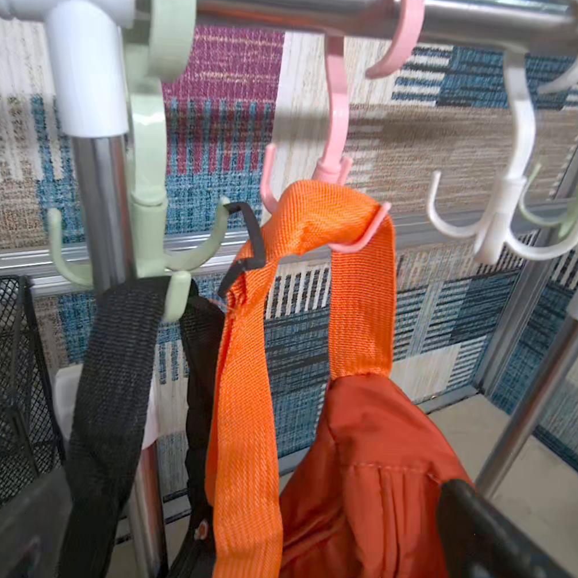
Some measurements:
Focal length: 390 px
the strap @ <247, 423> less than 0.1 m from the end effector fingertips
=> Yep.
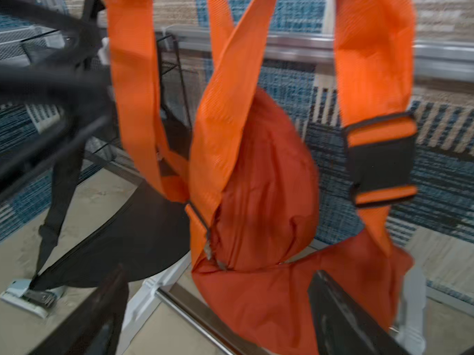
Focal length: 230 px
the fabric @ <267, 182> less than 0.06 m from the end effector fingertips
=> Nope.
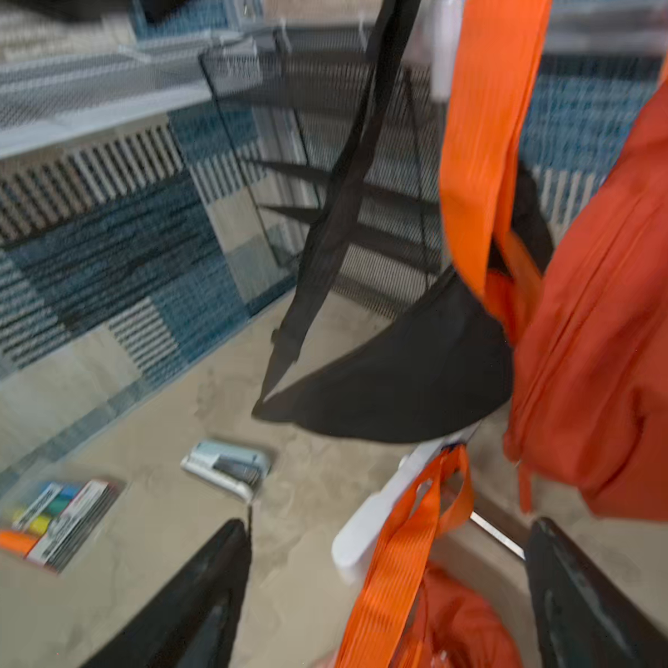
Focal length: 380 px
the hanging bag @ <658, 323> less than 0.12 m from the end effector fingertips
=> Nope.
